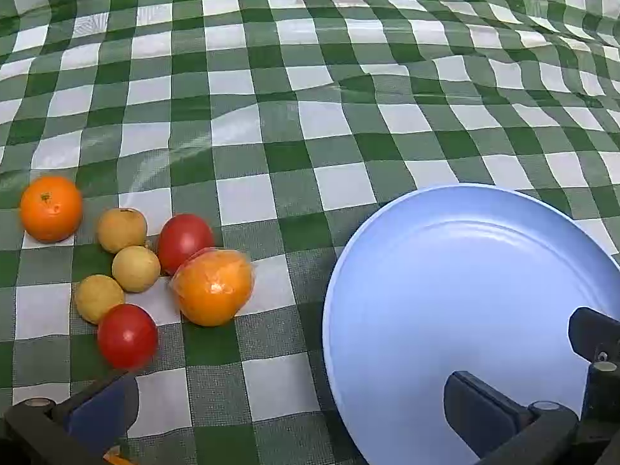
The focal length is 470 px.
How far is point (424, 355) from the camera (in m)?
0.26
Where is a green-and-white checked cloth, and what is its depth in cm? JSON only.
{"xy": [269, 38], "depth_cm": 38.8}
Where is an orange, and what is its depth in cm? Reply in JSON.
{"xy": [51, 201], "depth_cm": 26.5}
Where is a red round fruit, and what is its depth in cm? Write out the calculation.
Location: (128, 336)
Edges: (107, 312), (147, 362)
Size in the image = √((147 − 107)² + (362 − 312)²) = 64 px
True size ≈ 3.4 cm
Depth = focal length × true size / size in the image = 470 × 3.4 / 64 = 25.0 cm
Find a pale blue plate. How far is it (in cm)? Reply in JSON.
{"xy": [464, 276], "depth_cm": 28.6}
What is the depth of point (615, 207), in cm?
33.0
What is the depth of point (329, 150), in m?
0.33
